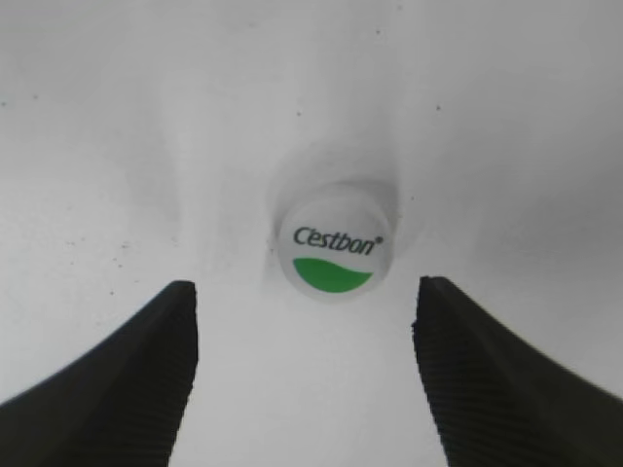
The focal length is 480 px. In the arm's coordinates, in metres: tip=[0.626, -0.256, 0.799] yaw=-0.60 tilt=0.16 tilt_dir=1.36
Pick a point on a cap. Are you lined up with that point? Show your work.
Cap: at (333, 248)
Going straight down, the gripper lands at: (311, 294)
Gap right in the image ≈ 0.006 m
Gap up in the image ≈ 0.018 m
Image right, in the arm's axes = (cos(yaw), sin(yaw)) = (cos(-0.60), sin(-0.60)) = (0.825, -0.565)
Image up, in the arm's axes = (-sin(yaw), cos(yaw)) = (0.565, 0.825)
Move = gap right × image right + gap up × image up = 0.006 × (0.825, -0.565) + 0.018 × (0.565, 0.825) = (0.015, 0.011) m
New position = tip + move = (0.626, -0.256) + (0.015, 0.011) = (0.641, -0.245) m
Distance to move = √(0.015² + 0.011²) = 0.019 m
Lined up (within 0.02 m)? 0.019 < 0.02, so yes
